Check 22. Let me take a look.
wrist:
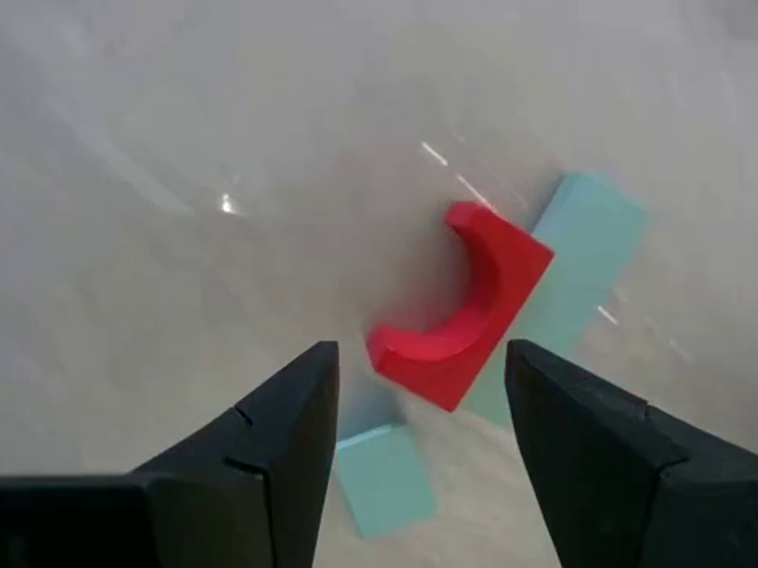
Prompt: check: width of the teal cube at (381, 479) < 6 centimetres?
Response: Yes.

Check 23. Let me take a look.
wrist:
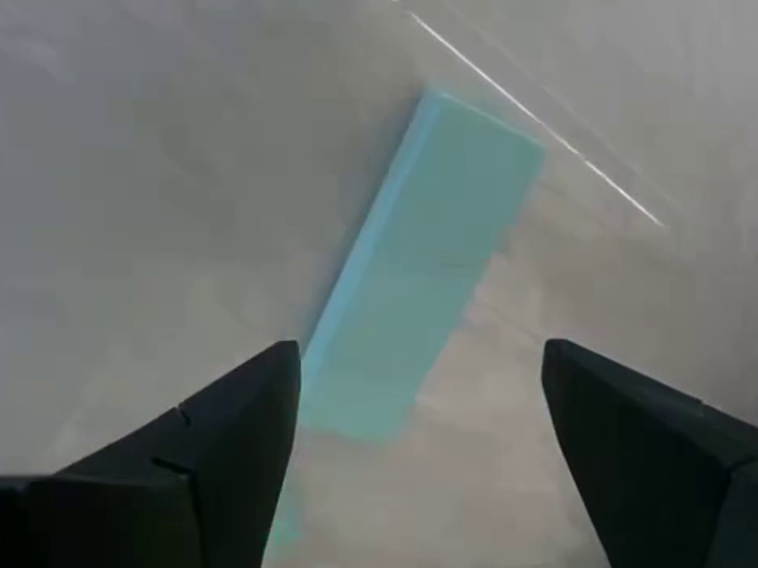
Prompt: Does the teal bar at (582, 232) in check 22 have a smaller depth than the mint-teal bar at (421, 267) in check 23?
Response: No.

